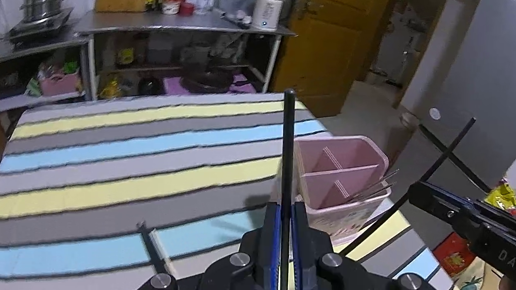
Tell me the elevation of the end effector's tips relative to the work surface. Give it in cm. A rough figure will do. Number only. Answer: 22
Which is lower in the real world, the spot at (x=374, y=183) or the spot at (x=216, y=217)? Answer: spot at (x=216, y=217)
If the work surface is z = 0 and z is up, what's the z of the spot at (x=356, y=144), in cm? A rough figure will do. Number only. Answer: 13
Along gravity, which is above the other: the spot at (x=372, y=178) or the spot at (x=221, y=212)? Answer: spot at (x=372, y=178)
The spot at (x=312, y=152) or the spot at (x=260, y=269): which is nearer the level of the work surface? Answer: spot at (x=312, y=152)
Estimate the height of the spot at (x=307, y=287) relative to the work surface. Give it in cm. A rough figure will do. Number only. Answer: 25
